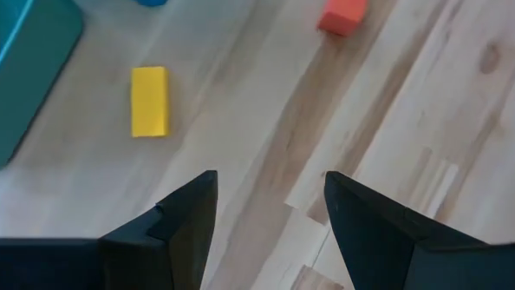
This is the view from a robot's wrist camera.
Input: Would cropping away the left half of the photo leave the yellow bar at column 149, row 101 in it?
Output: no
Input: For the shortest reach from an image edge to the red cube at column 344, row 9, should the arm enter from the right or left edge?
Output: right
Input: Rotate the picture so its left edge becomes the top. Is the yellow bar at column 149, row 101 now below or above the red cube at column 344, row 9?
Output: above
